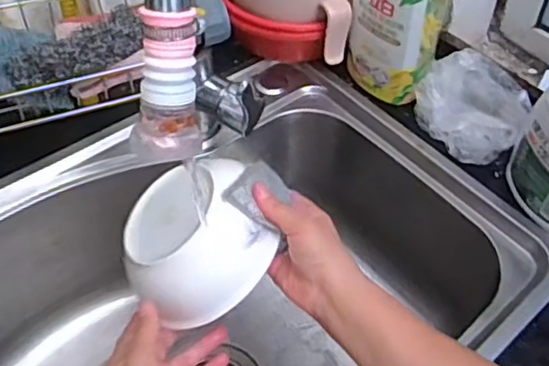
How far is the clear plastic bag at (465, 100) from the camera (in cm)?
67.0
